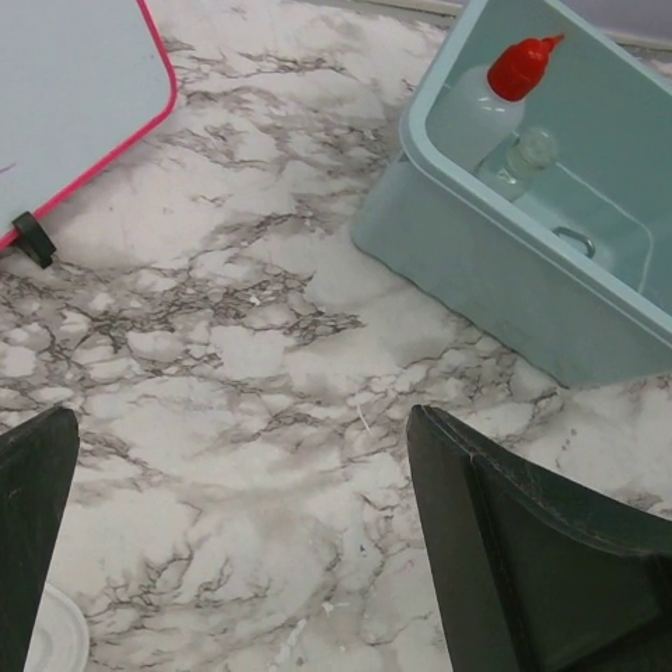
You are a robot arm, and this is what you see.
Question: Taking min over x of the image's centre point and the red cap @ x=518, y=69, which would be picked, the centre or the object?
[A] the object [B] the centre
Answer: B

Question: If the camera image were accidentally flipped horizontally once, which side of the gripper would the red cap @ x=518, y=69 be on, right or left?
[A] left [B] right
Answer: A

